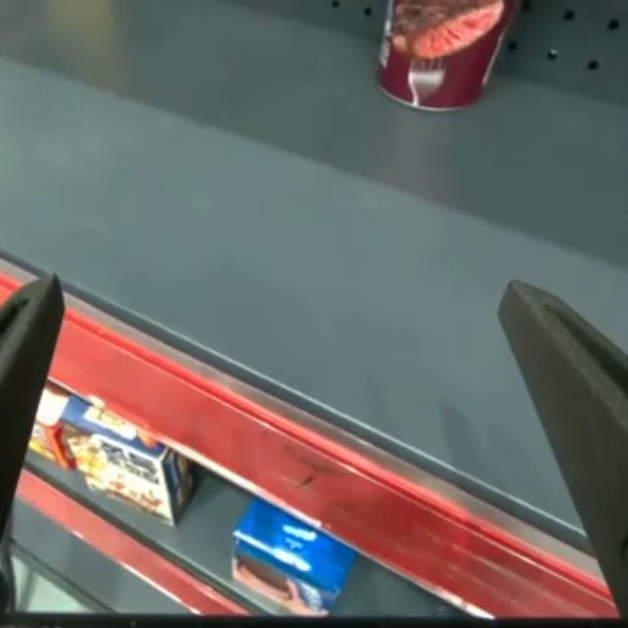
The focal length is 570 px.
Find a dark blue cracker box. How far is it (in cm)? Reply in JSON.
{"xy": [292, 560], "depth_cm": 47.0}
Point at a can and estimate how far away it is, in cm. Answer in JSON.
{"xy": [443, 34], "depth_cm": 34.3}
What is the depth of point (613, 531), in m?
0.086
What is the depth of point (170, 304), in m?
0.277
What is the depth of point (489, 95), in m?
0.396
